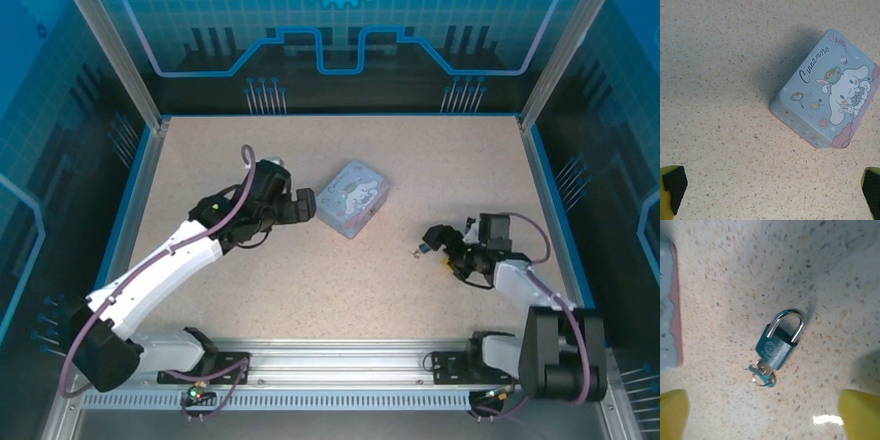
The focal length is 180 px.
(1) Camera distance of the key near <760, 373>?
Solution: 5.8 in.
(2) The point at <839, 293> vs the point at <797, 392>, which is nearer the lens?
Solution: The point at <839, 293>.
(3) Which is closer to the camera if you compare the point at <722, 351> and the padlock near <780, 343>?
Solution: The padlock near <780, 343>.
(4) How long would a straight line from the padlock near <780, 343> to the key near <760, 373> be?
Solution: 1.7 in.
